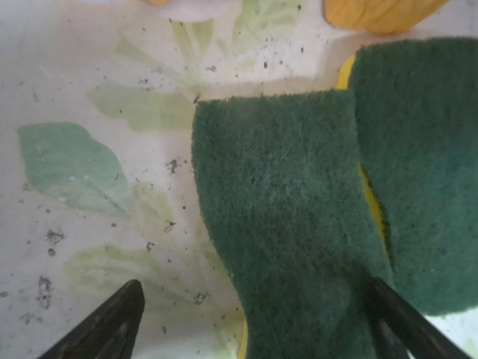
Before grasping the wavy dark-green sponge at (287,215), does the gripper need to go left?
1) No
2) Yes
1) No
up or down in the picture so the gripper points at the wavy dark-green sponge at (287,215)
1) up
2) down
1) up
